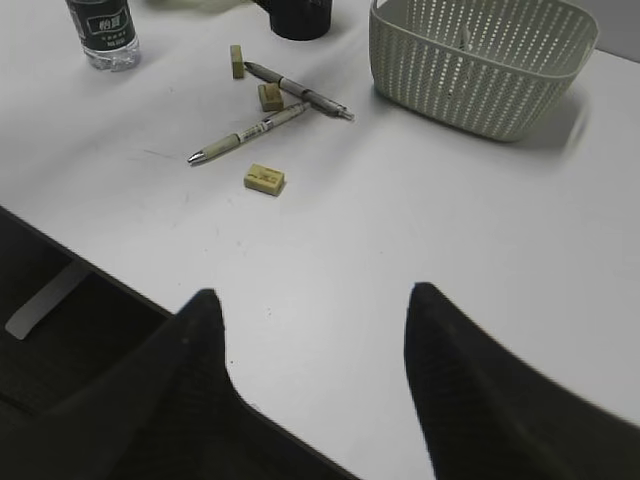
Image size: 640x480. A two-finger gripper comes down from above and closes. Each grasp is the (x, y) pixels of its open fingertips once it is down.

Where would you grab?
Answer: [[222, 67], [252, 66]]

